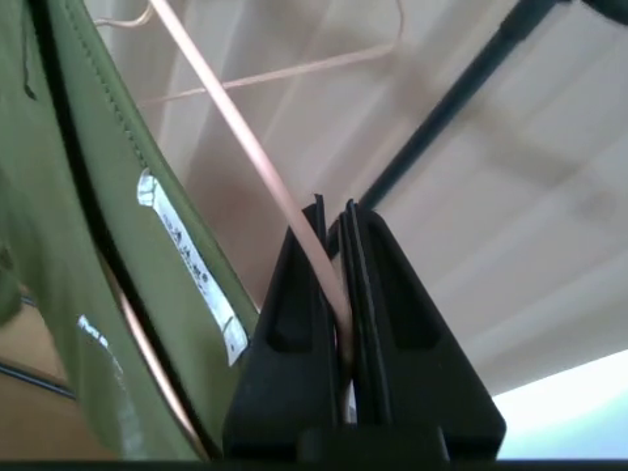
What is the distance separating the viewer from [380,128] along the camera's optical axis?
654 millimetres

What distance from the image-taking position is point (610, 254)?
73.0 centimetres

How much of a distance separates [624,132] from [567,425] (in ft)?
2.145

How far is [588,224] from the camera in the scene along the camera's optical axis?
72.6cm

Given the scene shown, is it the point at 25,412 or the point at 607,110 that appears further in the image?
the point at 25,412

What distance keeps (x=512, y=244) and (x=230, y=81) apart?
590 millimetres

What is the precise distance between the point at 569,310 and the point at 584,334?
0.228ft

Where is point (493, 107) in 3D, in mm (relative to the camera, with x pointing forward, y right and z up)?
(601, 255, 181)

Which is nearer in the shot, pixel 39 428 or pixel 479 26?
pixel 479 26

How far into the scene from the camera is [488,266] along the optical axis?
87.0 centimetres

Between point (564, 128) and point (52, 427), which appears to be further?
point (52, 427)

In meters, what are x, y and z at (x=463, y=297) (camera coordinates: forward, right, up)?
(0.948, 0.334, -0.138)

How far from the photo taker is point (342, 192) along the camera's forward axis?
2.526 ft

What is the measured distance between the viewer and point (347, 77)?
1.957ft

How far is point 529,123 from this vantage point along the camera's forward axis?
0.613 meters

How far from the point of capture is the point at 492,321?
94.5 cm

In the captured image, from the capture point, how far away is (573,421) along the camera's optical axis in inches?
35.75

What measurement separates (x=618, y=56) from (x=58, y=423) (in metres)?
1.137

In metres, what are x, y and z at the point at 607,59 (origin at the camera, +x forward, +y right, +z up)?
(0.523, 0.363, 0.218)

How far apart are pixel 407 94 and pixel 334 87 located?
0.345ft

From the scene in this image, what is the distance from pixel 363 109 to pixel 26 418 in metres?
0.883
